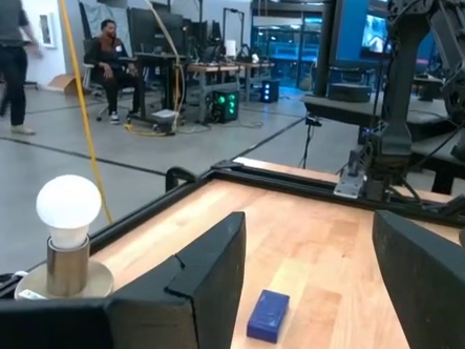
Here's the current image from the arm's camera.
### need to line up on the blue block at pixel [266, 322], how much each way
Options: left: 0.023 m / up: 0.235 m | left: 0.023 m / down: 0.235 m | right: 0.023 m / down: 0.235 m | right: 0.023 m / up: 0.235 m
left: 0.023 m / down: 0.235 m

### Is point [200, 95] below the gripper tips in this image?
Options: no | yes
no

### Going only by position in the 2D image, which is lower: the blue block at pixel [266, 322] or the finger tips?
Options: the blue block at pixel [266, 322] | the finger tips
the blue block at pixel [266, 322]

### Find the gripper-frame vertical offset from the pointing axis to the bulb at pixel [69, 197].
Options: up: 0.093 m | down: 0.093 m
down: 0.093 m

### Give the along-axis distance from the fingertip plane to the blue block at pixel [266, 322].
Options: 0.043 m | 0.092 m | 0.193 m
0.193 m

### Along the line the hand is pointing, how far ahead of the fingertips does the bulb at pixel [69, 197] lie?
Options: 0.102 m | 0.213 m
0.213 m

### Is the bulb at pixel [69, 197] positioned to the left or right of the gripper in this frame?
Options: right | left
left

